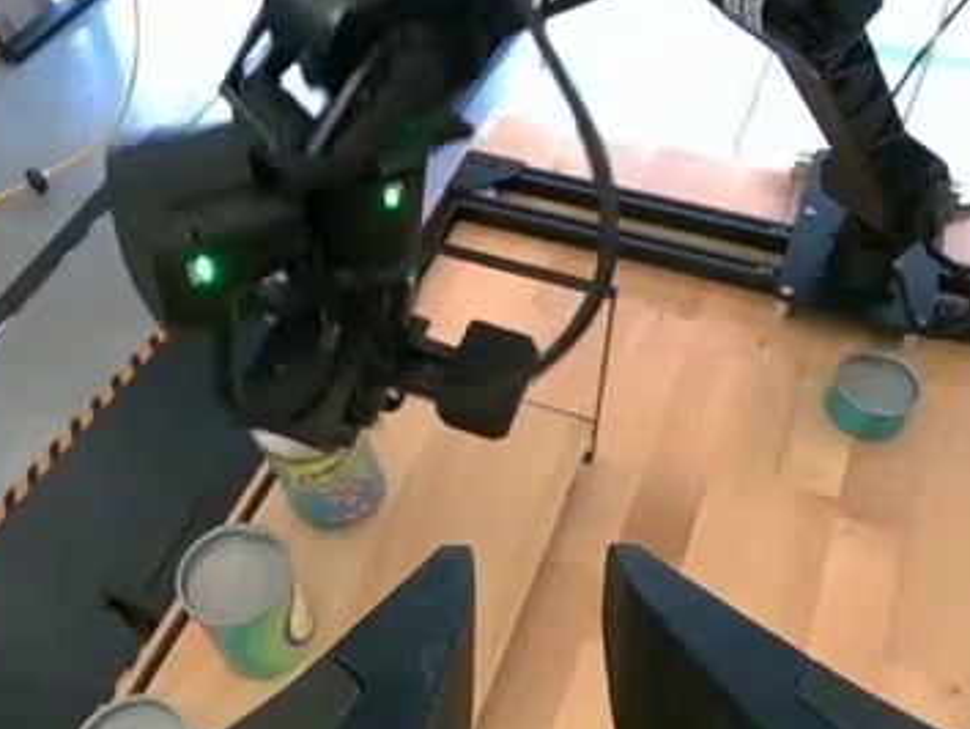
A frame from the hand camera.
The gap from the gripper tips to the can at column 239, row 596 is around 16.5 in.
